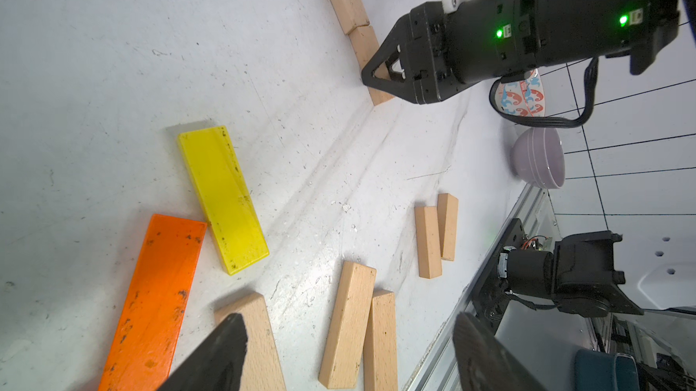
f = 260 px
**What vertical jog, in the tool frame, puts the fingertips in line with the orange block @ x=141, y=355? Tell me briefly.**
It's 0.053 metres down in the gripper's frame.

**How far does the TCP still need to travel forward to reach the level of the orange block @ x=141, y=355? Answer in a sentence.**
Measured along the approach axis, the fingertips are short of the orange block @ x=141, y=355 by 0.021 metres.

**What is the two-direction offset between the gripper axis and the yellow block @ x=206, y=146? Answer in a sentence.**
The gripper should go 0.087 metres to the left and 0.027 metres up.

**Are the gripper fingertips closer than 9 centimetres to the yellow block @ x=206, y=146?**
no

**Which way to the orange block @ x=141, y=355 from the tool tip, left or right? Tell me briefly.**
Measured against the claw, the orange block @ x=141, y=355 lies left.

